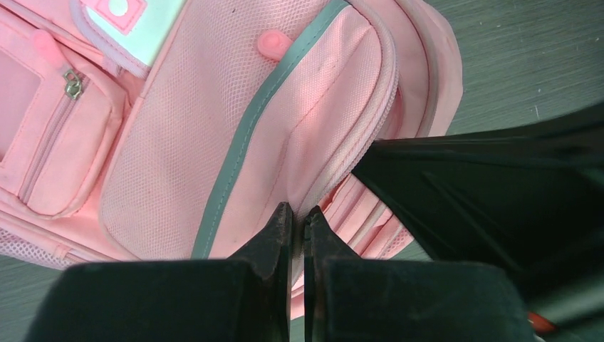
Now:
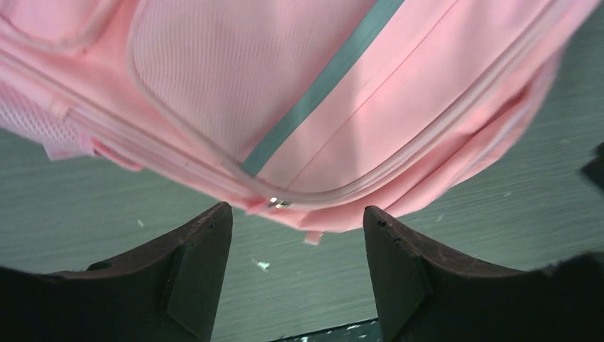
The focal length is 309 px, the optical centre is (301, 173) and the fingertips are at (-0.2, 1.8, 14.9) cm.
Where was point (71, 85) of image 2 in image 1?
[68, 236]
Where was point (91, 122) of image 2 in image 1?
[81, 259]
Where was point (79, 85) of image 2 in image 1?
[73, 234]
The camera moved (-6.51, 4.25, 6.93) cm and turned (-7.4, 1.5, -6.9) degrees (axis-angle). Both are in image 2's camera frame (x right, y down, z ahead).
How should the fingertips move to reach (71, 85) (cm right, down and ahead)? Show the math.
Match in image 1: (68, 236)
Lens distortion: small
Without the rotation = (68, 236) rotated by (7.4, -1.5, 6.9) degrees = (54, 167)
Shift in y = 167 - 85 = 82 px
Pixels from centre = 167 - 173 = -6 px
Depth = (focal length · move down - pixels from centre · move ahead) / shift = (309 · 4.25 - (-6) · 6.93) / 82 = (1313.25 - (-41.58)) / 82 = 1354.83 / 82 = 16.5 cm
Right of the camera ≈ -12.5 cm
Down from the camera ≈ -4.8 cm
Offset = (right, down, depth) - fingertips = (-12.5, -4.8, 16.5) - (-0.2, 1.8, 14.9) = (-12.3, -6.6, 1.6) cm
Is that point where the fingertips would close? no
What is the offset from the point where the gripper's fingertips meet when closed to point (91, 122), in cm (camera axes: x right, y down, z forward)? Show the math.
Match in image 1: (81, 259)
Lens distortion: small
Without the rotation = (81, 259) rotated by (7.4, -1.5, 6.9) degrees = (67, 191)
Shift in y = 191 - 122 = 69 px
Pixels from centre = 191 - 173 = 18 px
Depth = (focal length · move down - pixels from centre · move ahead) / shift = (309 · 4.25 - 18 · 6.93) / 69 = (1313.25 - 124.74) / 69 = 1188.51 / 69 = 17.2 cm
Right of the camera ≈ -11.9 cm
Down from the camera ≈ -2.8 cm
Offset = (right, down, depth) - fingertips = (-11.9, -2.8, 17.2) - (-0.2, 1.8, 14.9) = (-11.7, -4.6, 2.3) cm
Is that point where the fingertips would close? no
